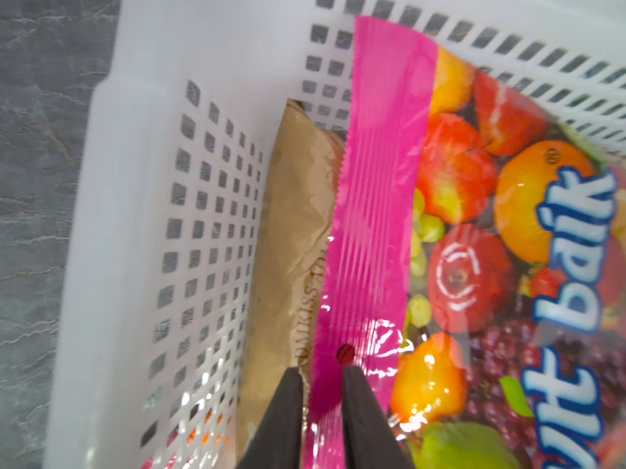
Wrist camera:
<question>What is the Euclidean distance between the surface at x=288, y=185 and the surface at x=231, y=20 in centimeters?</question>
<answer>6.3 centimetres</answer>
<question>Check which of the surface at x=601, y=378 and the surface at x=167, y=271 is farther from the camera.</question>
<answer>The surface at x=601, y=378</answer>
<question>Please identify which of the surface at x=33, y=330 and the surface at x=288, y=185 is nearest the camera.</question>
<answer>The surface at x=288, y=185</answer>
<question>How far is the surface at x=167, y=271 to the surface at x=436, y=102 in centimeters?</question>
<answer>11.6 centimetres</answer>
<question>How much distance separates the camera from the surface at x=436, y=102 in centimeters?</question>
<answer>10.3 centimetres</answer>
<question>Where along the depth axis is the surface at x=84, y=45, counting from the camera in centimeters?</question>
<answer>16.2 centimetres</answer>
<question>Along the viewing direction, how far away is the surface at x=231, y=20 in centimeters?</question>
<answer>8.5 centimetres</answer>
